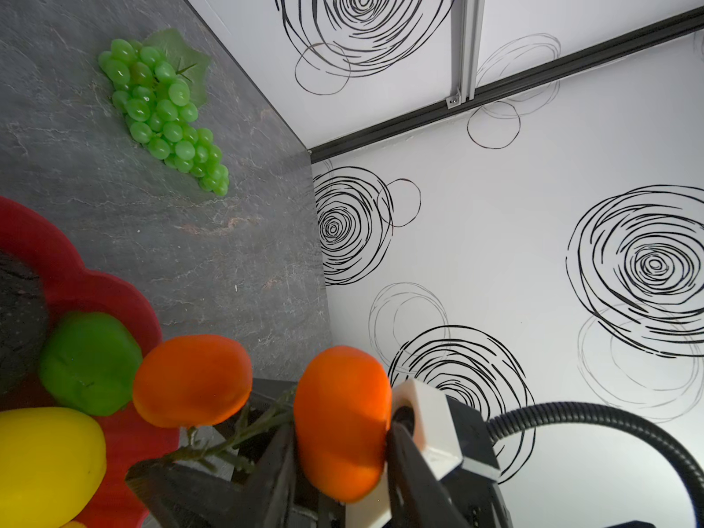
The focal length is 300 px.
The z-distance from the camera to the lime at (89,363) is 171 mm.
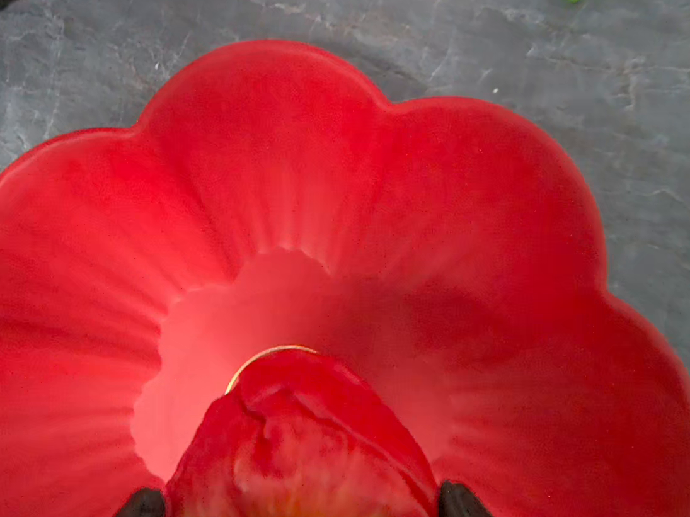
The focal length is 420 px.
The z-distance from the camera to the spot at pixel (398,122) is 146 mm.
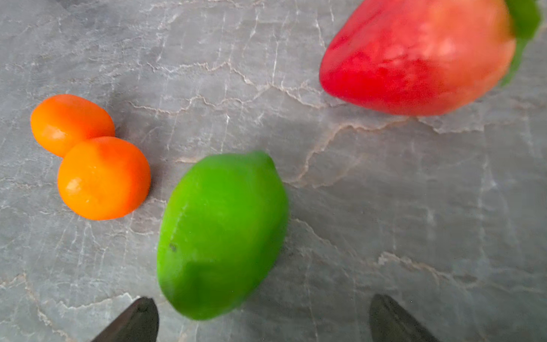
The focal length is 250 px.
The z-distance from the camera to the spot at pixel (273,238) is 96 mm.
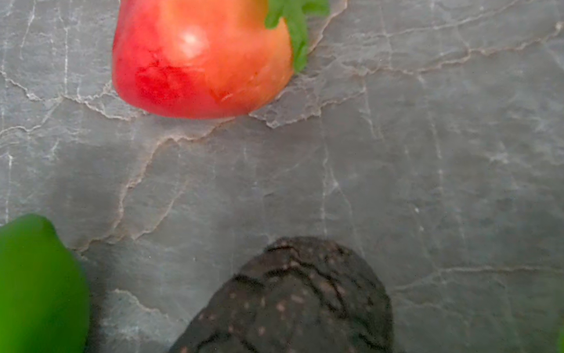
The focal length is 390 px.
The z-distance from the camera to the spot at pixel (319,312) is 82 mm.
